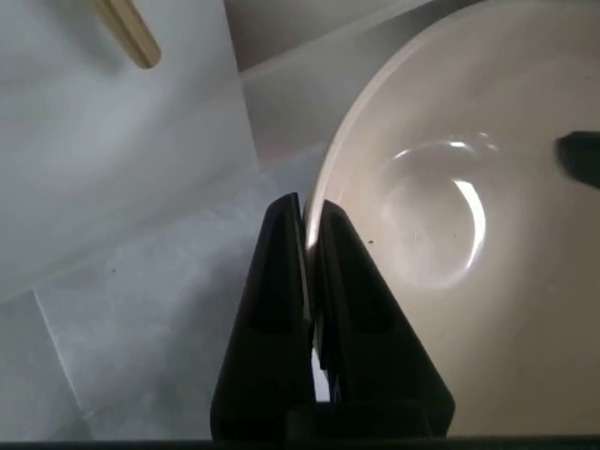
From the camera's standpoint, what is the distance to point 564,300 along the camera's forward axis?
0.158m

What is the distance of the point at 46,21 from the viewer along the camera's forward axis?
13.1 centimetres

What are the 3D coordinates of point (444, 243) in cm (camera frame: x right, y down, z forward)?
(5.8, 0.7, 16.9)

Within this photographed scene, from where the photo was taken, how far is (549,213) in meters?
0.165

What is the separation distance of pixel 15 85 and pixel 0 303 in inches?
19.63

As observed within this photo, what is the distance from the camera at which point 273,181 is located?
26.04 inches

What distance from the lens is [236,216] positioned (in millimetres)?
658

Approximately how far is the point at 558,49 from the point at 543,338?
0.099 metres

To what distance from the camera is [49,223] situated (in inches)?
12.48

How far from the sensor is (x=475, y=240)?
0.170m

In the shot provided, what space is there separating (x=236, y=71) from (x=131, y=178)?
0.438ft

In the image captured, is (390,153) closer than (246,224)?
Yes

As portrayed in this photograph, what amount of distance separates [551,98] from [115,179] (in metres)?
0.273

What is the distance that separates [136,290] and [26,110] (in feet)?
1.692

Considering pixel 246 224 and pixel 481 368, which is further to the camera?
pixel 246 224

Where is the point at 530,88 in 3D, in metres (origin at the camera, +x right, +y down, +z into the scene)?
(0.079, -0.047, 0.146)

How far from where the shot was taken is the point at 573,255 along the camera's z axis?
0.161 metres

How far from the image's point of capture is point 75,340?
0.627 metres

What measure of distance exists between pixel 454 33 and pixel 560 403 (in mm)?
123

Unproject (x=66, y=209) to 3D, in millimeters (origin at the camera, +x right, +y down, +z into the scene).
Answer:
(-184, -12, 310)

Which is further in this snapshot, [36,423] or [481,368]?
[36,423]
